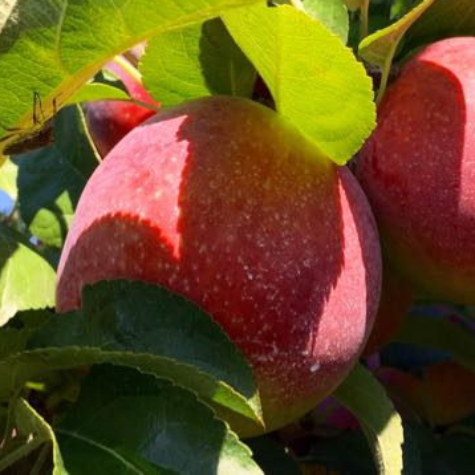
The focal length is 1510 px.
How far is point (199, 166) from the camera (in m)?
0.34
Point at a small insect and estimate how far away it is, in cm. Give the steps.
Location: (32, 132)
Opposite edges: (4, 153), (56, 108)
Span in pixels = √((56 − 4)² + (153 − 108)²) = 69 px
Physical span ≈ 1.5 cm
Depth = focal length × physical span / span in pixels = 1510 × 1.5 / 69 = 32.8 cm
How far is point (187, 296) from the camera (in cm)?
32.7
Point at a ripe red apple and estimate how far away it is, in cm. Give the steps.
Location: (238, 240)
Opposite edges: (116, 147), (365, 339)
Span in pixels = √((365 − 116)² + (339 − 147)²) = 314 px
Physical span ≈ 7.0 cm
Depth = focal length × physical span / span in pixels = 1510 × 7.0 / 314 = 33.7 cm
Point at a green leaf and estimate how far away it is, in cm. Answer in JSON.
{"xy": [33, 56], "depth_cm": 30.1}
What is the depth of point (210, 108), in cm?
36.1
